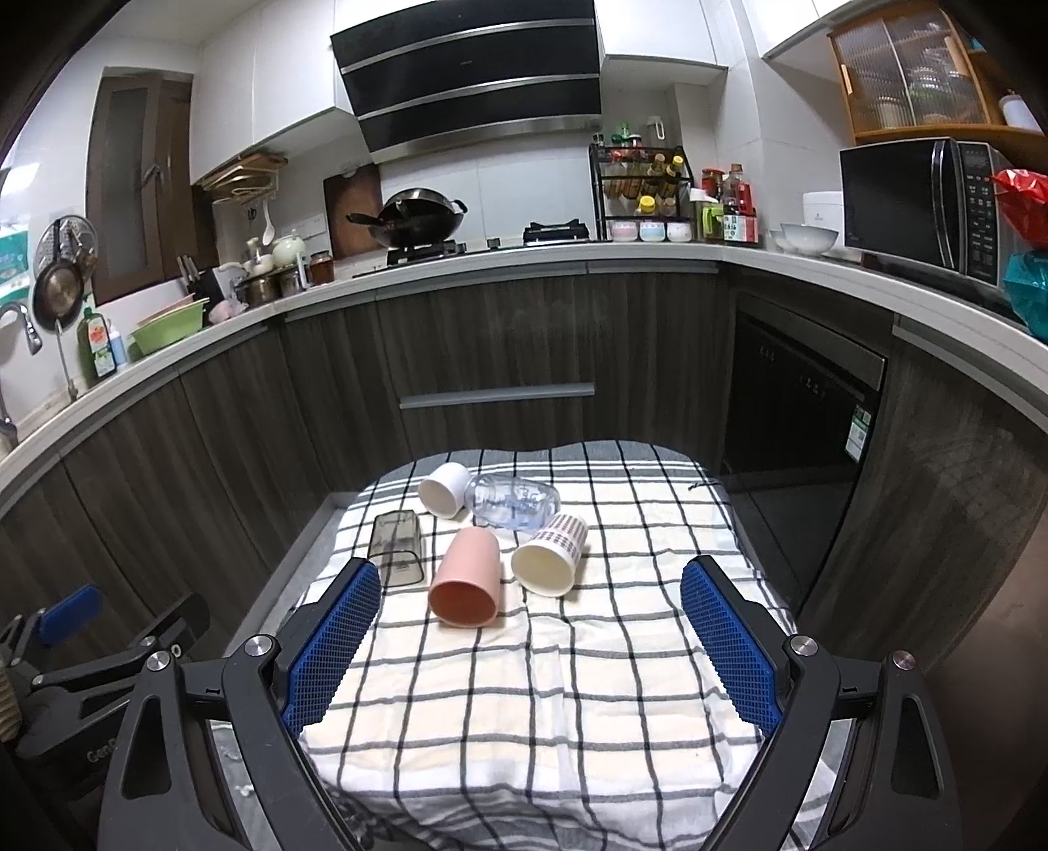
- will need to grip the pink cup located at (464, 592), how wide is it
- Roughly 0.067 metres.
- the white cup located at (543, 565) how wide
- Just about 0.065 metres.
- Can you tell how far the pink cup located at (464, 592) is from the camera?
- It's 0.411 metres away.
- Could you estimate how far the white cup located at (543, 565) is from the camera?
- 0.429 metres from the camera.
